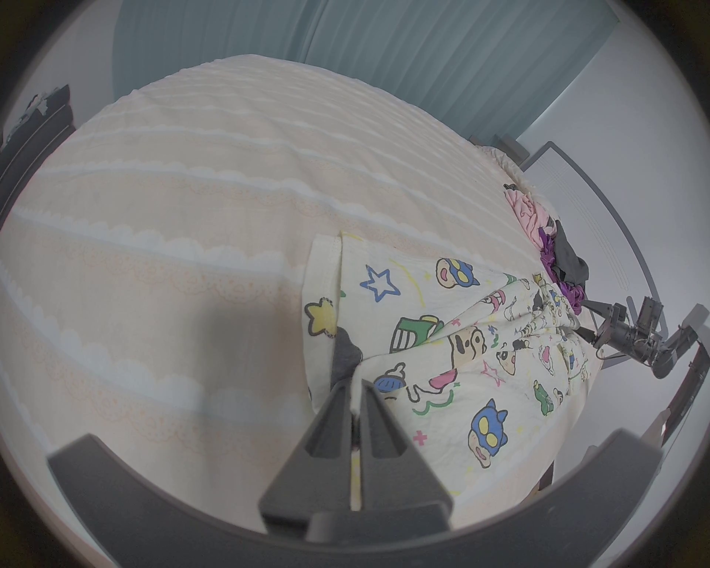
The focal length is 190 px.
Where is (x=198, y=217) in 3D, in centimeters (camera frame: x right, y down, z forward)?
(-10.5, -4.5, 10.5)

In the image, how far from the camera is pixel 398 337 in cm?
11.5

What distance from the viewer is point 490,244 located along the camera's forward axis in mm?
257

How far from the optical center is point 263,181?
14.0 centimetres

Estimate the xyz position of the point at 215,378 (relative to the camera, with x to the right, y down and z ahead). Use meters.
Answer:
(-0.066, 0.045, 0.074)

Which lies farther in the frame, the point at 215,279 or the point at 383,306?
the point at 383,306

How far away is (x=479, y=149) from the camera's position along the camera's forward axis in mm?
877

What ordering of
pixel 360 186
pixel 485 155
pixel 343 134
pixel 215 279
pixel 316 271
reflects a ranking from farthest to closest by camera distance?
1. pixel 485 155
2. pixel 343 134
3. pixel 360 186
4. pixel 316 271
5. pixel 215 279

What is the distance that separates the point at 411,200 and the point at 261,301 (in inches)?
7.71

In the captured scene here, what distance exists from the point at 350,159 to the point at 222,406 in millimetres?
254

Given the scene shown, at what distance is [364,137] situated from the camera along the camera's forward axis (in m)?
0.259

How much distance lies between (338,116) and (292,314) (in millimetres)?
356

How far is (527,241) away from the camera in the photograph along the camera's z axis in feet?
1.321

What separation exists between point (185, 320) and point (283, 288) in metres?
0.057

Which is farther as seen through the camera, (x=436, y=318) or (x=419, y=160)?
(x=419, y=160)

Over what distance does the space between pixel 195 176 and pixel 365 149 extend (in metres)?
0.213

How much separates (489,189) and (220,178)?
621 millimetres

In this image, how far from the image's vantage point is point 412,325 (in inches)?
4.80

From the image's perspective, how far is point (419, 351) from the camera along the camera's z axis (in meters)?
0.112

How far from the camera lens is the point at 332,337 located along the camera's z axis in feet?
0.333

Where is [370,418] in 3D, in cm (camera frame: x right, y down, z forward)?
(0.6, 5.0, 6.2)

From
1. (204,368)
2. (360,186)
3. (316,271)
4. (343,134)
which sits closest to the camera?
(204,368)

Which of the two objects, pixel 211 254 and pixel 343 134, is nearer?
pixel 211 254
